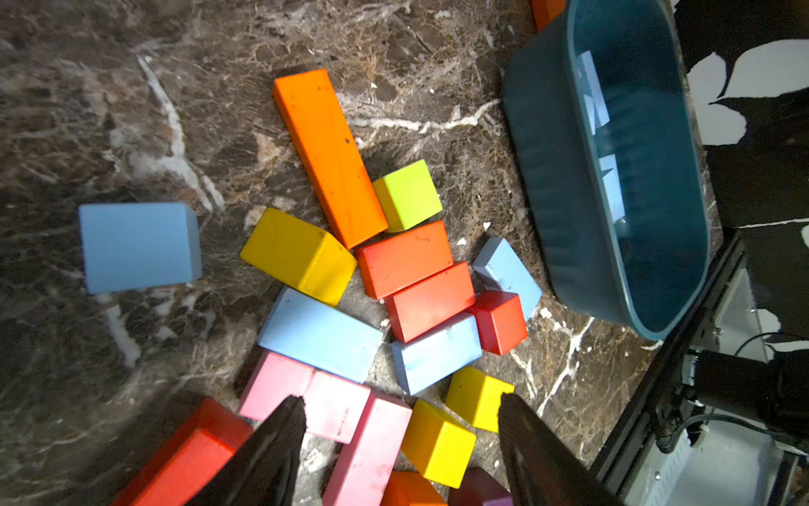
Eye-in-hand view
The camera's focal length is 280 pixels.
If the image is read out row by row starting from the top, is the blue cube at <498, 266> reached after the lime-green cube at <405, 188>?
yes

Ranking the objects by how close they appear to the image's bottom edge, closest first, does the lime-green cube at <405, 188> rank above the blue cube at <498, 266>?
no

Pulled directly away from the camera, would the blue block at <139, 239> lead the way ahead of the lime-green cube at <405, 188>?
no

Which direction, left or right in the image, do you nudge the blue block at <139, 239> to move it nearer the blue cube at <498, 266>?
right

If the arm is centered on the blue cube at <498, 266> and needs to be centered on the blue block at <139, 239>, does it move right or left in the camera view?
left

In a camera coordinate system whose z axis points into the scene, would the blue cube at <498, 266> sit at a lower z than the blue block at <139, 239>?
no

